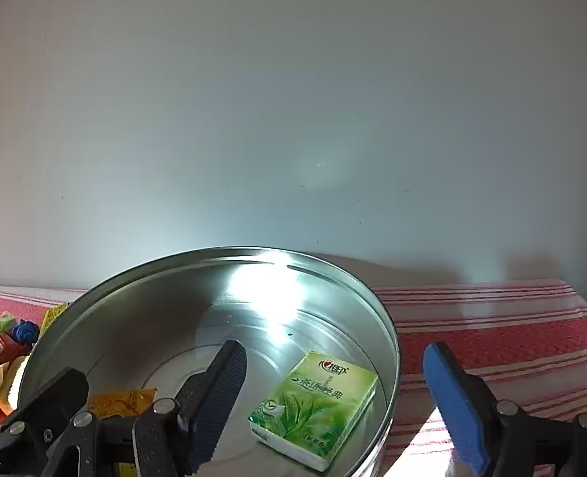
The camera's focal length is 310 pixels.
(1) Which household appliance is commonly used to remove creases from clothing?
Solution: A clothes iron
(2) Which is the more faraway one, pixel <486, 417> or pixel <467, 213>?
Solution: pixel <467, 213>
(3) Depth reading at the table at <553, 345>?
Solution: 206 mm
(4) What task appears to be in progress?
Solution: Picking or placing packaged items in a metal bowl
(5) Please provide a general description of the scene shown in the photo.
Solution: A shiny round metal bowl or basin rests on a red and white striped cloth in front of a plain pale wall. Inside it are a green and white packet and a partly hidden orange-yellow item, while several colourful objects sit at the left edge. Dark gripper fingers are visible along the bottom of the view.
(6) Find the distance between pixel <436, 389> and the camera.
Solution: 89 mm
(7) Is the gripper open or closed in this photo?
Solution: The gripper is open.
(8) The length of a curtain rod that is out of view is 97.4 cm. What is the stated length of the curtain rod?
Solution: The stated length of the curtain rod is 97.4 cm.
